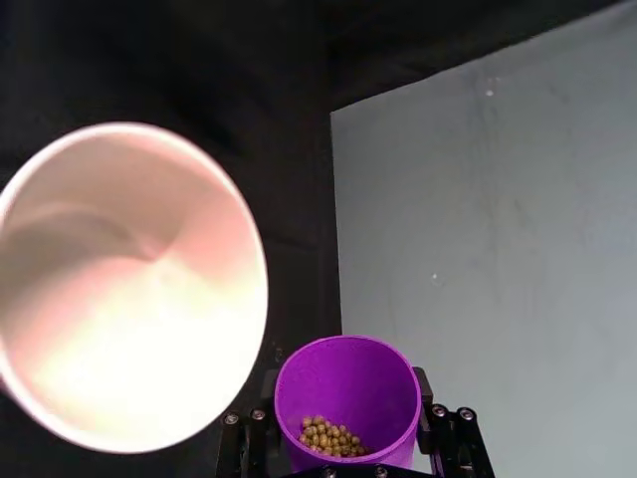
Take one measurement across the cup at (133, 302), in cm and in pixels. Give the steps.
Real size ≈ 12.9 cm
Endpoints: (133, 123), (133, 452)
Size in pixels = 452 - 123 = 329 px
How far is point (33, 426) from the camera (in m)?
0.187
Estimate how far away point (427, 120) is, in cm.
77.0
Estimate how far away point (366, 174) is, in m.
0.819
